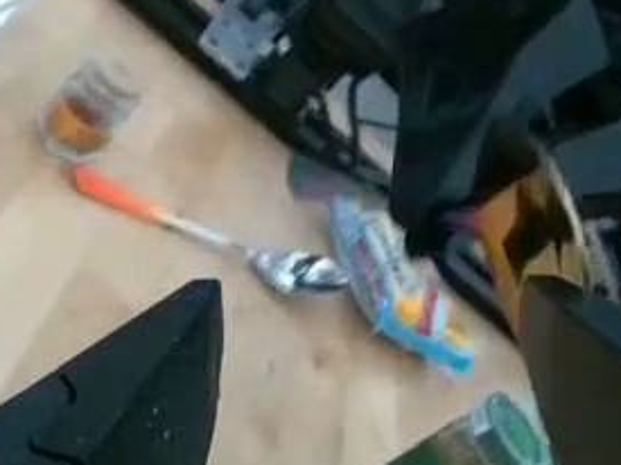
Query: Let me know the depth of the point at <583, 104>.
Result: 22 cm
Query: distance from the point at <141, 181> to the point at <193, 34>?
Result: 20 cm
Query: distance from camera to the point at <141, 181>?
Result: 46 cm
Query: How far from the camera would you say the point at <436, 186> is?
Result: 17 cm
Query: What's the range from the camera to the point at <342, 204>?
Result: 58 cm
